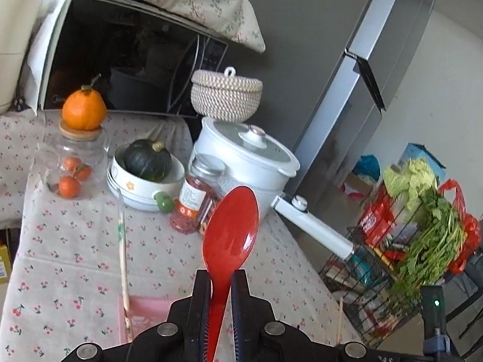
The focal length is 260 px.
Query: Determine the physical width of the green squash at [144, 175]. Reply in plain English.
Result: The real-world width of the green squash at [144, 175] is close to 3.9 inches.
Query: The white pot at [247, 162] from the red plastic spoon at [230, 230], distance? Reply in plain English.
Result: Straight-line distance, the white pot at [247, 162] to the red plastic spoon at [230, 230]: 14.8 inches.
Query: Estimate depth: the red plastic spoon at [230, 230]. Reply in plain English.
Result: Seen from the camera, the red plastic spoon at [230, 230] lies at a depth of 4.8 inches.
